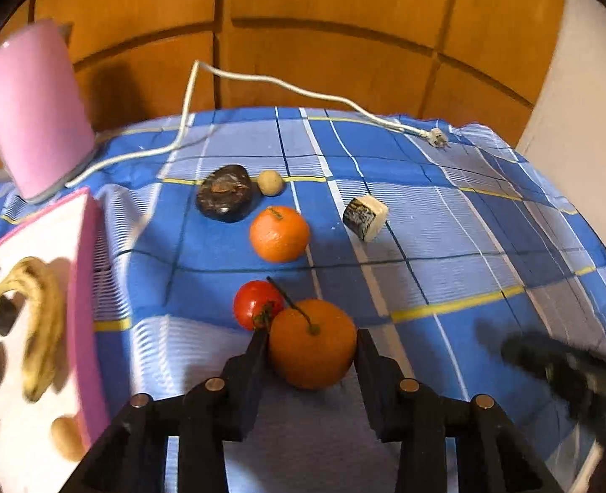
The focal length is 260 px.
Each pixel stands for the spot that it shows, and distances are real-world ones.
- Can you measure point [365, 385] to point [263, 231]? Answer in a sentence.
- The direct distance between point [365, 385] and point [263, 231] works out to 10.7 cm.
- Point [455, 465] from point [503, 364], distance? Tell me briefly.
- The Euclidean distance from point [455, 465] to point [503, 364] measures 8.5 cm.
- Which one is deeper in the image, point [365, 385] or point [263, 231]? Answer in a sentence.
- Comparing point [365, 385] and point [263, 231], the more distant object is point [263, 231].
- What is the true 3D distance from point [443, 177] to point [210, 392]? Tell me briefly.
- Point [443, 177] and point [210, 392] are 33.8 cm apart.
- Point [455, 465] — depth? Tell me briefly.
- Looking through the camera, point [455, 465] is about 8.5 cm away.
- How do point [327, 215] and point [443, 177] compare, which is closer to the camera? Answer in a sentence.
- Of the two, point [327, 215] and point [443, 177], the one nearest the camera is point [327, 215].
